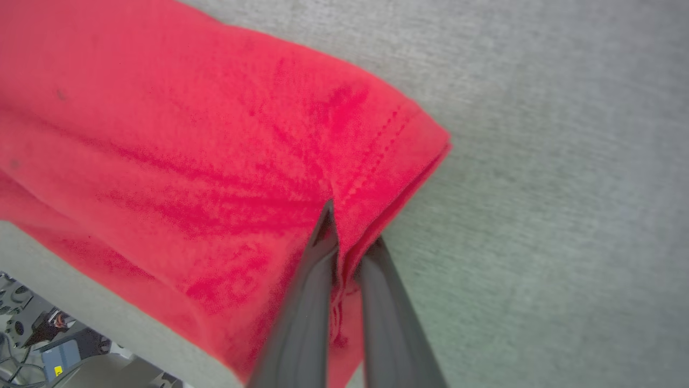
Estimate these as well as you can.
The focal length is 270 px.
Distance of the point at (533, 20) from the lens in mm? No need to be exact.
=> about 87 millimetres
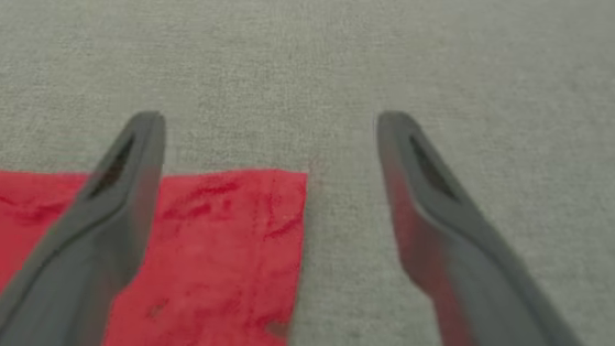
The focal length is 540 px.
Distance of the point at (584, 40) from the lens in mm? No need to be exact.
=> about 298 millimetres
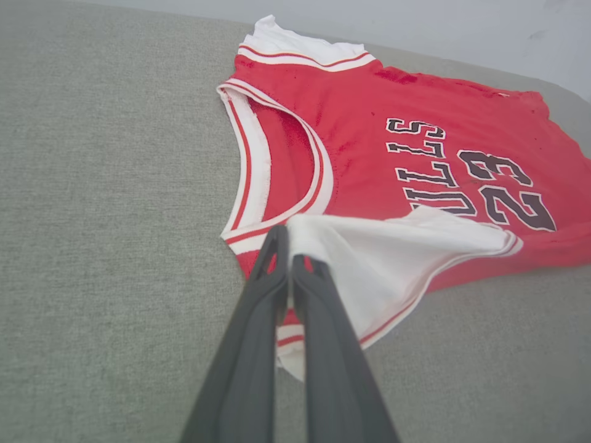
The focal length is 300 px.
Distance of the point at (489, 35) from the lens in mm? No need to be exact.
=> about 654 millimetres
